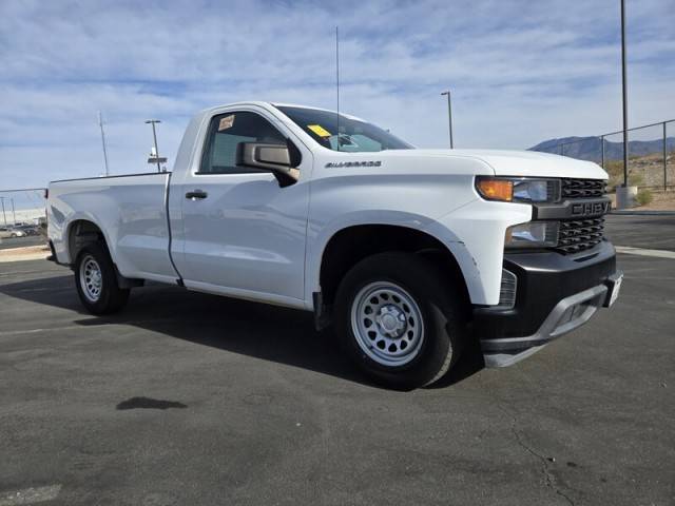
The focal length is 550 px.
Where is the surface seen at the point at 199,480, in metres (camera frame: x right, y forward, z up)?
(-0.65, 2.60, -1.07)

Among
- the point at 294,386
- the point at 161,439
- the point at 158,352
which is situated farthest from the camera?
the point at 158,352

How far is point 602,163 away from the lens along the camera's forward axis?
25.9 metres

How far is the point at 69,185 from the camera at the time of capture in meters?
6.31

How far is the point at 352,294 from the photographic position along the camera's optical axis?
145 inches

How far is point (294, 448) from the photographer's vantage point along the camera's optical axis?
9.46ft

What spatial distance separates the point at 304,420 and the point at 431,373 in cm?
84

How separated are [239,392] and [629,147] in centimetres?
2266

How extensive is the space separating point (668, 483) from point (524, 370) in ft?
4.99

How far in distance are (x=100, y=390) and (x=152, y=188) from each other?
2076mm

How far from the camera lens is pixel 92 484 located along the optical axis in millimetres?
2590

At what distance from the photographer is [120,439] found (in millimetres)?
3051

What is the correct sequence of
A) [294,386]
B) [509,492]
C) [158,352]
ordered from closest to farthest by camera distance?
[509,492], [294,386], [158,352]

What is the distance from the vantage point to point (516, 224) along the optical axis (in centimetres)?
308

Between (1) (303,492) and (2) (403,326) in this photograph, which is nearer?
(1) (303,492)

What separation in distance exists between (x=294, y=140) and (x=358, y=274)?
1144 mm

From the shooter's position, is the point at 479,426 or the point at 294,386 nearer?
the point at 479,426

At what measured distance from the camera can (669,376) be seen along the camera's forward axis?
370cm

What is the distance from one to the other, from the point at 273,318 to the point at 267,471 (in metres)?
3.21

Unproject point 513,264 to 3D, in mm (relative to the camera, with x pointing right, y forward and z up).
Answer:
(979, 3082, -62)

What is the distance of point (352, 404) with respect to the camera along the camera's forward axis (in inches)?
135

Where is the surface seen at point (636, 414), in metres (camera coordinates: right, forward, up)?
(1.70, 3.14, -0.92)
